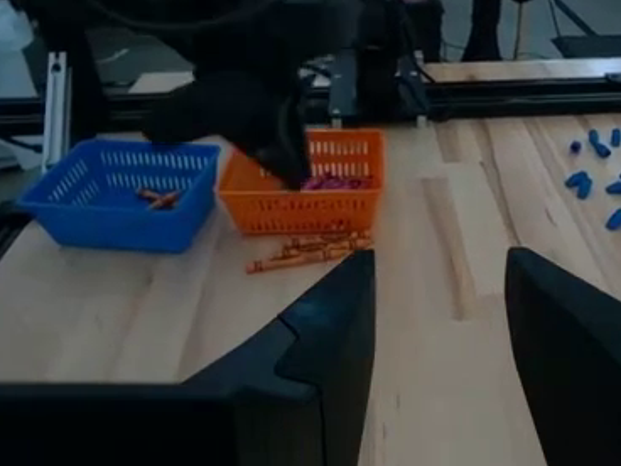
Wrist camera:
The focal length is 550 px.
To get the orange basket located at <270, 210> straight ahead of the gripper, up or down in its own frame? It's down in the gripper's frame.
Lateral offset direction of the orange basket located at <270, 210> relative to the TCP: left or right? Left for the orange basket located at <270, 210>.
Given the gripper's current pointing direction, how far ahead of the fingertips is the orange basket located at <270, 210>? Roughly 362 millimetres ahead of the tips.
